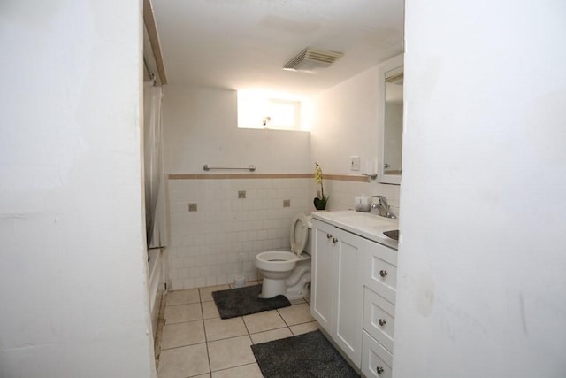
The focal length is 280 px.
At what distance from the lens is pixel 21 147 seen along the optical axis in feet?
2.59

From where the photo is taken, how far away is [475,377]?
0.68 m

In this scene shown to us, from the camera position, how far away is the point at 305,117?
339cm

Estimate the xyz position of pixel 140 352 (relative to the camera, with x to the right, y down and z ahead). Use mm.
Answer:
(-462, 529, 897)

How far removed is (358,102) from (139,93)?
6.46 feet

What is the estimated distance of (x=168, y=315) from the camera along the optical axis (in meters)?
2.42

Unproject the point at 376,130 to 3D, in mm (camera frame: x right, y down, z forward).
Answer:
(745, -466, 2215)

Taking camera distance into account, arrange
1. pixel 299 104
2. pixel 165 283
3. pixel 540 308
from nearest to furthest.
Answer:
1. pixel 540 308
2. pixel 165 283
3. pixel 299 104

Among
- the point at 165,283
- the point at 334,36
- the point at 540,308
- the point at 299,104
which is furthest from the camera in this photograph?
the point at 299,104

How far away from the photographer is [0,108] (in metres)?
0.77

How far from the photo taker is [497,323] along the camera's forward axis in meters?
0.63

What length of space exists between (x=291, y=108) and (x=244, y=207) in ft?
4.48

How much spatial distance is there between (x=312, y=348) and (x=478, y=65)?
1953mm

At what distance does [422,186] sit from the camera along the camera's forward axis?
2.72ft

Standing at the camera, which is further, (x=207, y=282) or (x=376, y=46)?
(x=207, y=282)

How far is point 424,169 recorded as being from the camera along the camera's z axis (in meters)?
0.82

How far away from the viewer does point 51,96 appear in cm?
80

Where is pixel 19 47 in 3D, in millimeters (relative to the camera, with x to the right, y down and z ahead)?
(-733, -394, 773)

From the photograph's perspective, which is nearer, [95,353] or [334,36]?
[95,353]

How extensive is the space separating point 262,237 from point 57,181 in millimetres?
2481

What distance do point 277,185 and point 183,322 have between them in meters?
1.65

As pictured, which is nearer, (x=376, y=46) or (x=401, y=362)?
(x=401, y=362)

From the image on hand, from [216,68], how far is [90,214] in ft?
5.99
